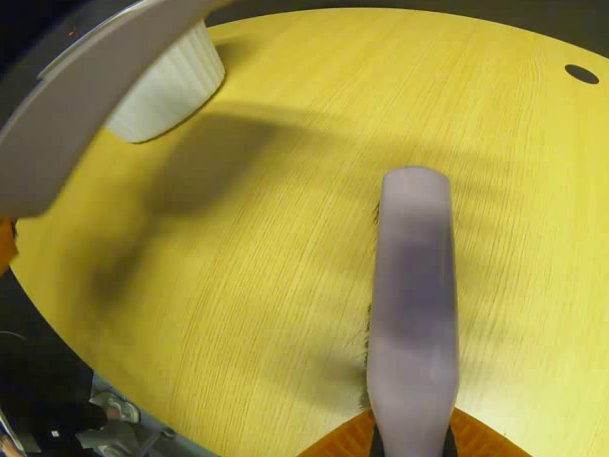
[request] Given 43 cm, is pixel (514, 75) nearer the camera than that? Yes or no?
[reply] yes
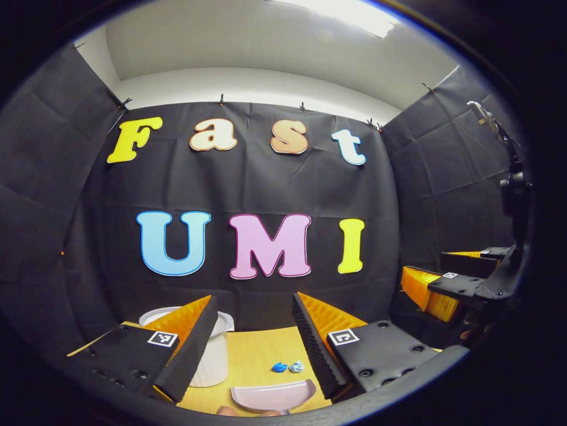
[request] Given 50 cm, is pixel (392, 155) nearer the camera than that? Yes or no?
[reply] no
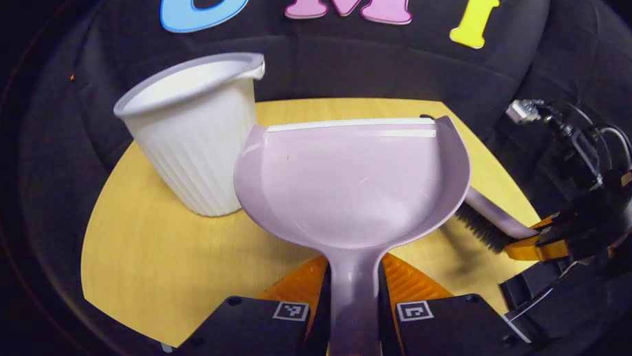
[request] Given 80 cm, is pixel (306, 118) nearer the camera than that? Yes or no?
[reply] yes
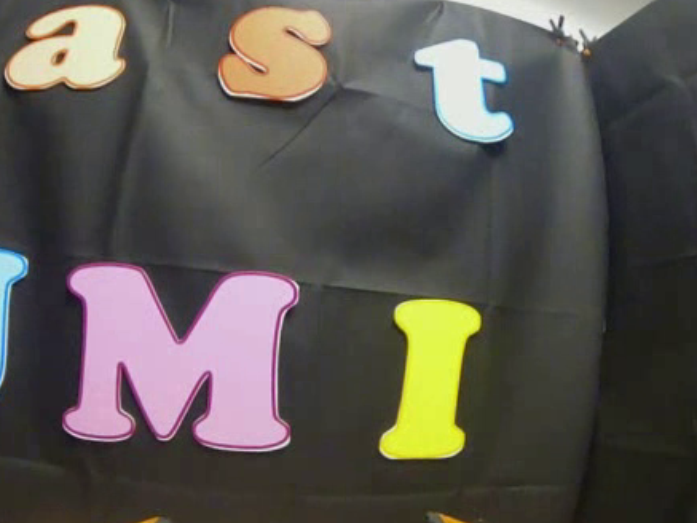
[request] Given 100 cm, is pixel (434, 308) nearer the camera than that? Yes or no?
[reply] yes
